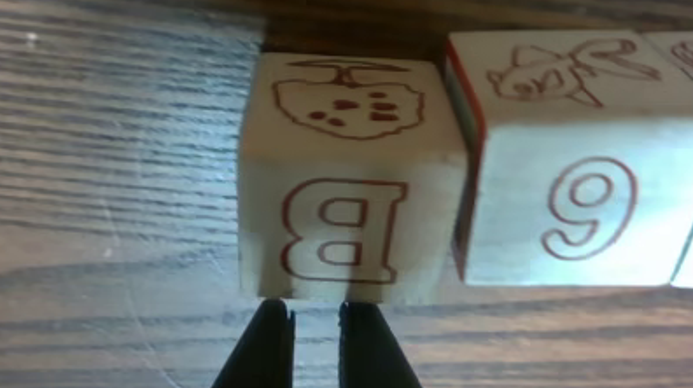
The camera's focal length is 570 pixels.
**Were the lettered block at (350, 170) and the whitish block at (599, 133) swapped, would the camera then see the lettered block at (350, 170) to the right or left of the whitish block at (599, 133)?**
Right.

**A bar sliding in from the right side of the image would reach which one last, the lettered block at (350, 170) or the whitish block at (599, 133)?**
The lettered block.

